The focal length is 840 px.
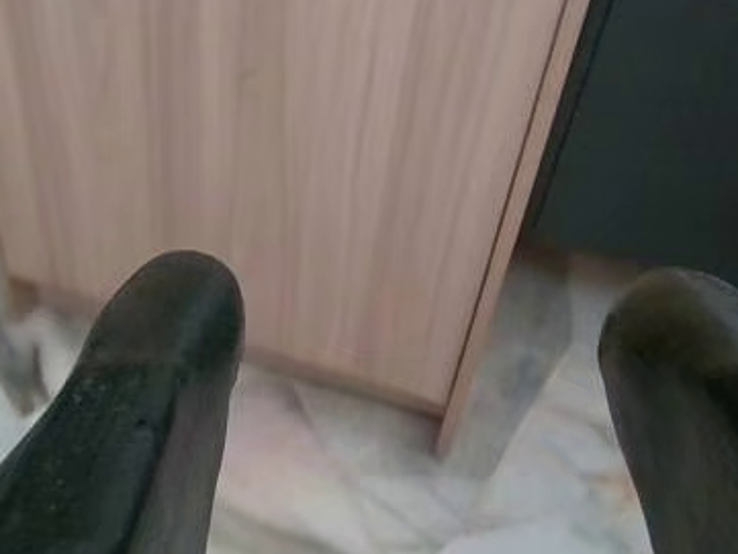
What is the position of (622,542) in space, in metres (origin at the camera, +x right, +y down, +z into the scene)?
(0.279, 0.293, 0.911)

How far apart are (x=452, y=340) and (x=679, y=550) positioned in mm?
758

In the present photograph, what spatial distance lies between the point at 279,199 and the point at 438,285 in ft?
0.571

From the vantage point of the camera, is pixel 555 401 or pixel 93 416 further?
pixel 555 401

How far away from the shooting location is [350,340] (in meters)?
0.882

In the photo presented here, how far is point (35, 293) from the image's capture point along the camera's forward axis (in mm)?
1011

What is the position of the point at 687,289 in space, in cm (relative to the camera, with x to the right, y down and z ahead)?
(3.7, 0.1, 9.5)

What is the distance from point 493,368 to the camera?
3.523 ft

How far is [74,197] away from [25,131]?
80mm

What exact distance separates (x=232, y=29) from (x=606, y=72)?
1.168ft

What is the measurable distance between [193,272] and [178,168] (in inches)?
28.43

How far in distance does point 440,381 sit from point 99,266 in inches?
15.58

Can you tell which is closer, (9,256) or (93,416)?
(93,416)

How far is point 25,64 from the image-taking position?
0.762m

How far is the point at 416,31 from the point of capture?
64.1 cm

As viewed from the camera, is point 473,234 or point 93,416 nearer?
point 93,416

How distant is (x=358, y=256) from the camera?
0.806 m

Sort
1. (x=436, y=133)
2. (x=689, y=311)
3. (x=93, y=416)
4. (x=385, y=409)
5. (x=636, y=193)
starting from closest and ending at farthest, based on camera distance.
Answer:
(x=93, y=416) < (x=689, y=311) < (x=436, y=133) < (x=636, y=193) < (x=385, y=409)

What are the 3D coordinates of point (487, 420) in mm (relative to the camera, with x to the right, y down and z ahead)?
(143, 174, 1010)

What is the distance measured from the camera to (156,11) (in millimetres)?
689

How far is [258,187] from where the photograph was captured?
2.566ft

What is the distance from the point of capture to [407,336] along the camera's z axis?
2.807ft

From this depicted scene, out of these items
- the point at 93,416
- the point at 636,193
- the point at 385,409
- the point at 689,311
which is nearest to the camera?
the point at 93,416
